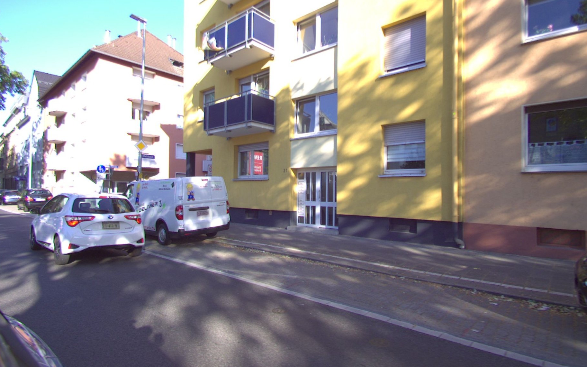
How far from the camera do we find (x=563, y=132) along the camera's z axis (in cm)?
984

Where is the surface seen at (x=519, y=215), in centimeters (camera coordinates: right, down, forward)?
(499, 69, 714)

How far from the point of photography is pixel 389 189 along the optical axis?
9000mm

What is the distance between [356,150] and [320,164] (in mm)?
1414

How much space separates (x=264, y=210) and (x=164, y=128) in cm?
2028

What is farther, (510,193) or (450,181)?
(450,181)

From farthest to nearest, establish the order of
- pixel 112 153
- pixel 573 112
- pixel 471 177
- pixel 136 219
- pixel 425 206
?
1. pixel 112 153
2. pixel 573 112
3. pixel 425 206
4. pixel 471 177
5. pixel 136 219

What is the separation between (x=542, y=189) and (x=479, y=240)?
5.43 ft

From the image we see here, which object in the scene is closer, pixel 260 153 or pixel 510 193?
pixel 510 193

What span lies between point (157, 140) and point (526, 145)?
2744 centimetres

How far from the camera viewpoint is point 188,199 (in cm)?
870

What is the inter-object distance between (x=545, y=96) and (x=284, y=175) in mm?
7556

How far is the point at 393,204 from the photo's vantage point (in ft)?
29.3

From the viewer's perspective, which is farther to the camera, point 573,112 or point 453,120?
point 573,112

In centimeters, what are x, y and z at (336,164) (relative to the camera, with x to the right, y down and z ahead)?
(136, -59, 1025)

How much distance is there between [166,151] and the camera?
94.9ft

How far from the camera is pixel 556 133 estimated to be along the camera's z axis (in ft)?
32.5

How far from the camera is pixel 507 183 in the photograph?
24.0 feet

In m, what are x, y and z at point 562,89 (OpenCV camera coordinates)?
(5.57, -1.90, 6.73)

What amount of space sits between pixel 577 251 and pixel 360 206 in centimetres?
486

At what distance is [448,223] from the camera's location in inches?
317

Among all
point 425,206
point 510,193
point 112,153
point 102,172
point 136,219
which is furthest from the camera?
point 112,153

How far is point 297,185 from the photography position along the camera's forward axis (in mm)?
11780
